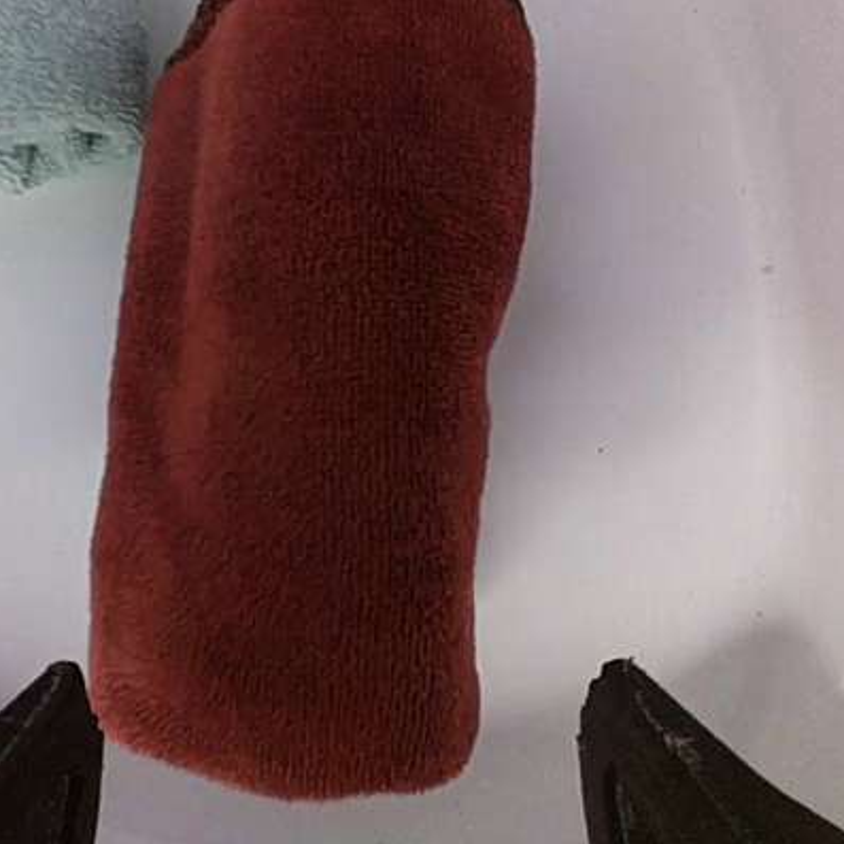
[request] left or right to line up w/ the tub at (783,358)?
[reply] right
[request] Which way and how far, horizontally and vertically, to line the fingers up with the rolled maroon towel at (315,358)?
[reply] left: 0.1 inches, then up: 1.6 inches
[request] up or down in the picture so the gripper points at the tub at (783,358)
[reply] up
